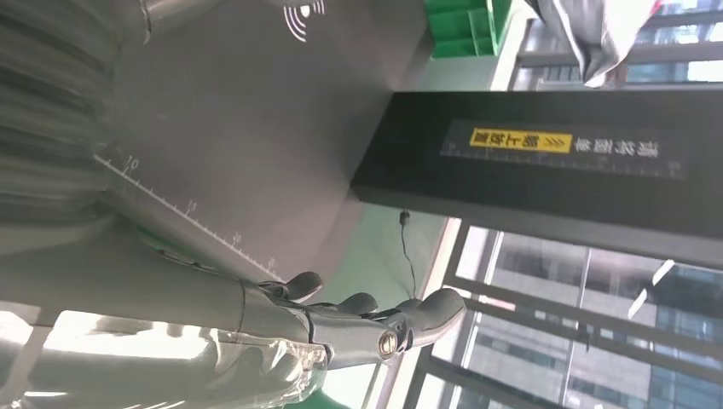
the point at (654, 193) or the point at (440, 164) farther away = The point at (440, 164)
lens-to-point at (650, 132) distance = 30.9cm
measured depth of the point at (707, 231) = 26.2cm
nearer to lens (the point at (141, 204) / the point at (616, 216)) = The point at (141, 204)
viewer distance to the point at (581, 118) = 34.1cm
Distance (the point at (141, 204), the point at (440, 164)) = 27.6cm
distance the point at (707, 231) to the point at (581, 118) = 13.5cm
